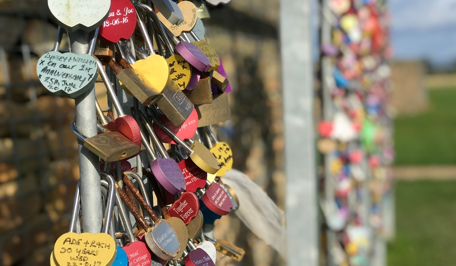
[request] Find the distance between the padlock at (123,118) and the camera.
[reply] 48.9 cm.
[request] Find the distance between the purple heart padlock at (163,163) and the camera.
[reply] 52.9 cm.
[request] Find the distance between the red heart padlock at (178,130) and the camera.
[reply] 56.8 cm.
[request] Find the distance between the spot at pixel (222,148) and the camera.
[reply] 65.7 cm.
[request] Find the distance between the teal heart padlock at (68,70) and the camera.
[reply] 47.1 cm.
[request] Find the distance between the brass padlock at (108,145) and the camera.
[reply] 46.8 cm.
